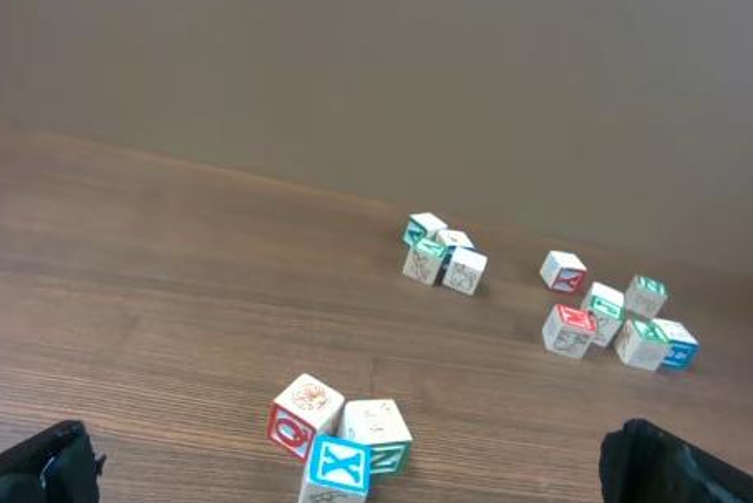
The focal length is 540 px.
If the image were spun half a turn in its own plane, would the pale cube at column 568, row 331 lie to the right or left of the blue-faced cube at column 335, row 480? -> Left.
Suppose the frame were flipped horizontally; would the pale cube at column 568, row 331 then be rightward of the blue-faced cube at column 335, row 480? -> No.
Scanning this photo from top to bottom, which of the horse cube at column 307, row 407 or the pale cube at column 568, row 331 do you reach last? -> The horse cube.
